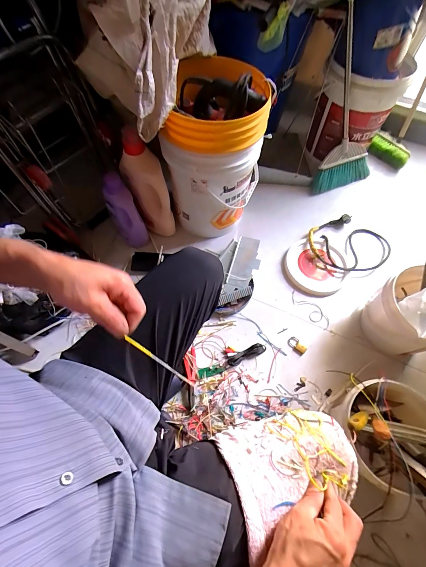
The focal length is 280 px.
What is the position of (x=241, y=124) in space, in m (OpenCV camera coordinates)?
(0.068, -0.379, 0.671)

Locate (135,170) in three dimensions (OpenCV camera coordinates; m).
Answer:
(-0.233, -0.341, 0.847)

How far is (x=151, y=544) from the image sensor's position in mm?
327

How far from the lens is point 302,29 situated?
2.776ft

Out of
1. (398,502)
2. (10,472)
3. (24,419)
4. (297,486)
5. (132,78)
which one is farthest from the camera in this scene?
(398,502)

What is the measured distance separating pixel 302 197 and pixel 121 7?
891mm

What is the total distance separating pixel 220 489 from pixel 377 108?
1255mm

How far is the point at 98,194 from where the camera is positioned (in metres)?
1.004

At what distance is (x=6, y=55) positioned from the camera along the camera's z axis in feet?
2.158

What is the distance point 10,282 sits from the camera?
340mm

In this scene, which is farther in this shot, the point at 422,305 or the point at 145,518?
the point at 422,305

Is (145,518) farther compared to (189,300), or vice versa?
(189,300)

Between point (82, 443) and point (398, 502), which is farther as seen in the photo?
point (398, 502)

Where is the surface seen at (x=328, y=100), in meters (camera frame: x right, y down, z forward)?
(0.433, -0.686, 1.054)

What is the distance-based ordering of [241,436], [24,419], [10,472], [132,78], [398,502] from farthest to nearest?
[398,502], [132,78], [241,436], [24,419], [10,472]

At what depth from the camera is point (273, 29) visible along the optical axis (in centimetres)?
78.0

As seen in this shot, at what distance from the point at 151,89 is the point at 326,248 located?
760mm

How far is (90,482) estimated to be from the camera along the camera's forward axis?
10.77 inches

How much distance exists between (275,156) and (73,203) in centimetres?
97.7

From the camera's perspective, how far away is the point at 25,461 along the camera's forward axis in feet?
0.798

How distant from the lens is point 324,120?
1.118 metres

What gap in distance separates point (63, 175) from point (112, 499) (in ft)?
2.861

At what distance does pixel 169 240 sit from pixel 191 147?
42.9 cm
